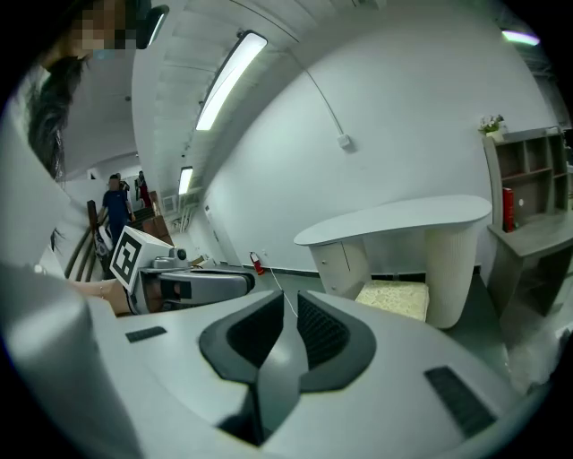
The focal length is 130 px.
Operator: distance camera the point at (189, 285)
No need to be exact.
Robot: Its depth is about 5 inches.
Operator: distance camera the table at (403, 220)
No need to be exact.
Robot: Its depth is about 21 inches.
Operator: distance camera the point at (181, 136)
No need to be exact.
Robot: Its depth is about 52 inches.
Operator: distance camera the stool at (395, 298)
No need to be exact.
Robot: Its depth is about 20 inches.
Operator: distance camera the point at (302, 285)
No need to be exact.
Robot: Its depth is about 64 inches.
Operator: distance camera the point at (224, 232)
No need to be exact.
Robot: Its depth is about 108 inches.
